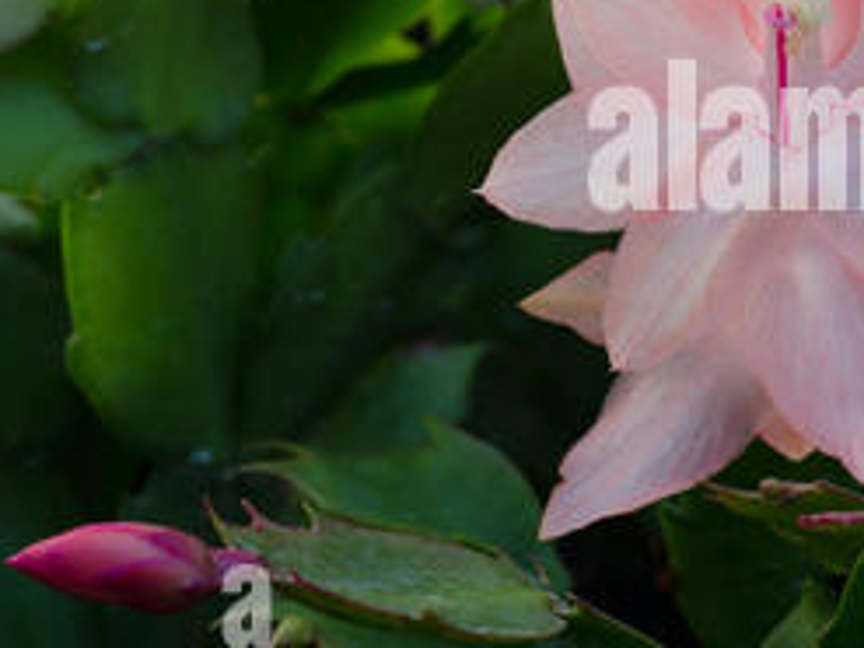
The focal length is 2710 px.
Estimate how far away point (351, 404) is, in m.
0.303
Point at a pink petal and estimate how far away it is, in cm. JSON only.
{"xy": [834, 359], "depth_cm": 24.4}
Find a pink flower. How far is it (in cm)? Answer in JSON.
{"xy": [778, 271], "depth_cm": 24.7}
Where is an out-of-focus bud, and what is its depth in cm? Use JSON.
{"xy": [127, 565], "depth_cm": 24.5}
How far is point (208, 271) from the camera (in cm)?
29.1
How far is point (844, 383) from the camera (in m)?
0.244
